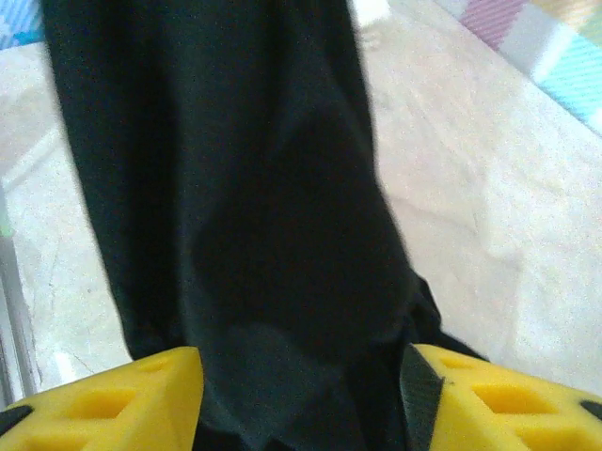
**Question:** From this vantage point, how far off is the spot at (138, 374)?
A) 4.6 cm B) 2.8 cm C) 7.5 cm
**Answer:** C)

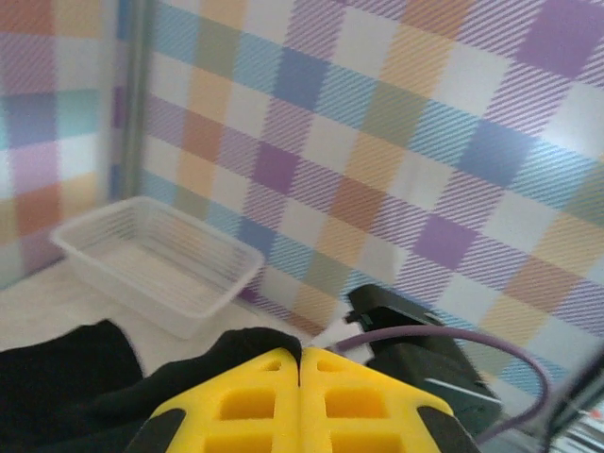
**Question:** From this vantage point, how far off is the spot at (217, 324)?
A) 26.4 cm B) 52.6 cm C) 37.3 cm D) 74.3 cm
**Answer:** D)

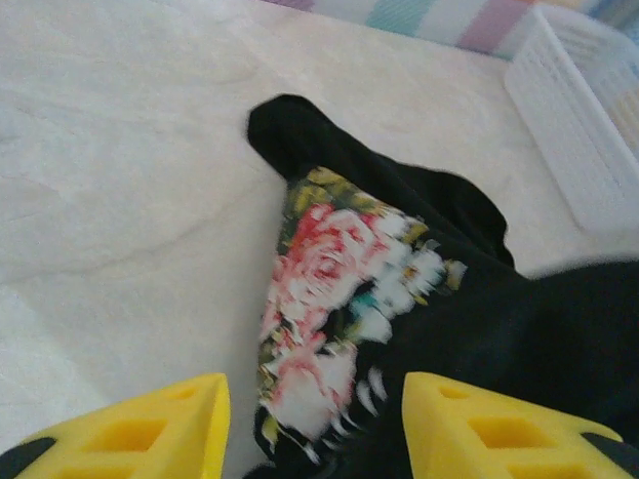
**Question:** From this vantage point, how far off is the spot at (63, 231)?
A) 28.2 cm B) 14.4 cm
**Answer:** A)

